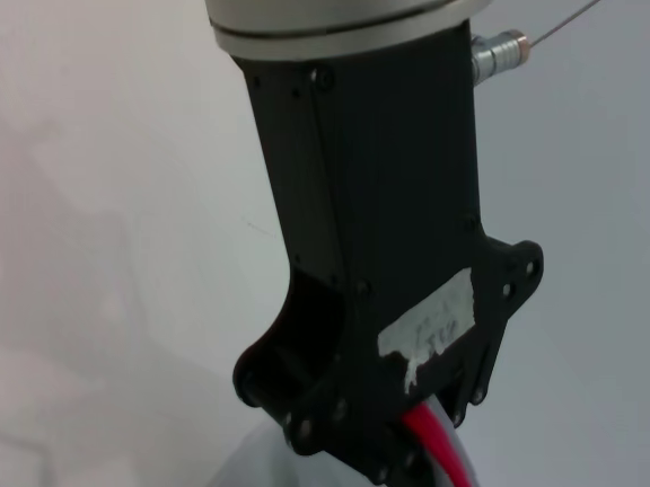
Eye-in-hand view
Q1. Is the spot at pixel (316,45) located more distant from the camera compared to the red zipper at pixel (435,444)?
A1. No

Q2. What's the range from the camera to the spot at pixel (559,404) (centimeters)?
A2. The spot at pixel (559,404) has a depth from the camera of 43.9 cm.

Q3. Need the closer of the spot at pixel (132,254) and the spot at pixel (602,221) to the camera.
A3. Checking the spot at pixel (132,254) against the spot at pixel (602,221), the one with less depth is the spot at pixel (132,254).

